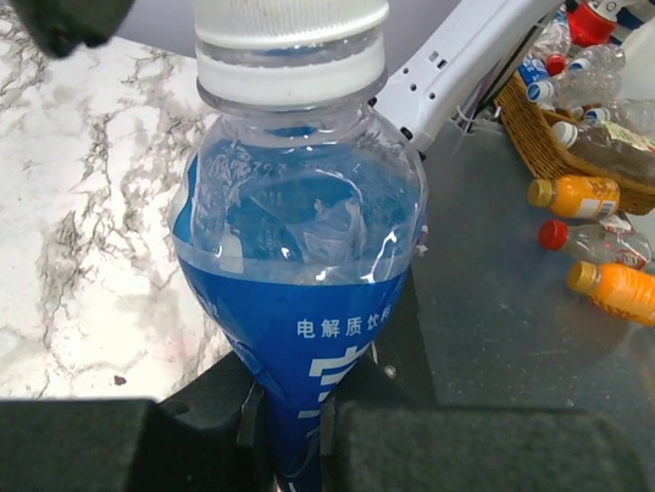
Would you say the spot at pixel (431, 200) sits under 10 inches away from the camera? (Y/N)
N

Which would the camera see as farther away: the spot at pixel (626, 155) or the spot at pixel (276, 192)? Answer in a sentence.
Checking the spot at pixel (626, 155) against the spot at pixel (276, 192), the farther from the camera turns out to be the spot at pixel (626, 155).

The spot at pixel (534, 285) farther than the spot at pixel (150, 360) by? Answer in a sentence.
The distance from the camera to the spot at pixel (534, 285) exceeds that to the spot at pixel (150, 360) by 9 inches.

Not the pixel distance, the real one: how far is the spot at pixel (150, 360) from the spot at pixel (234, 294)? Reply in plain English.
Straight-line distance, the spot at pixel (150, 360) to the spot at pixel (234, 294): 13 inches.

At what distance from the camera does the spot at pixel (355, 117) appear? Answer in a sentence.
Along the camera's viewing axis, the spot at pixel (355, 117) is 3 inches out.

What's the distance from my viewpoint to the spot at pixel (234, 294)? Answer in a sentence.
The estimated depth of the spot at pixel (234, 294) from the camera is 3 inches.

